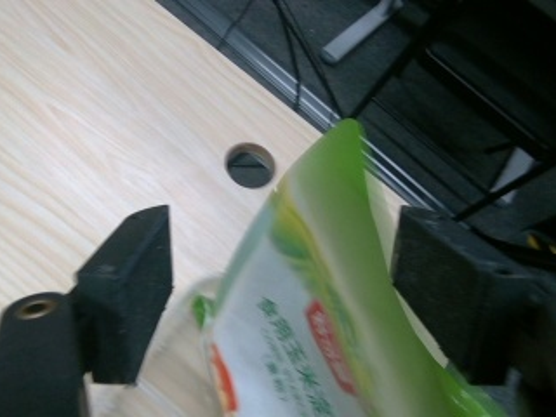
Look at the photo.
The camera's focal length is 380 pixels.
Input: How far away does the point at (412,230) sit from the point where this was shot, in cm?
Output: About 9.2 centimetres.
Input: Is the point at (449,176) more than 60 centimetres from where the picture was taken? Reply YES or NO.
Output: YES.
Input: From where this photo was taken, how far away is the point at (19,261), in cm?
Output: I'd say 27.0 centimetres.
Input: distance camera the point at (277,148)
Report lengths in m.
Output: About 0.379 metres.
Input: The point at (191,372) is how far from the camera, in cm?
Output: I'd say 27.9 centimetres.
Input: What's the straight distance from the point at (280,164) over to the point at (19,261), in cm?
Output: 23.7 centimetres or so.
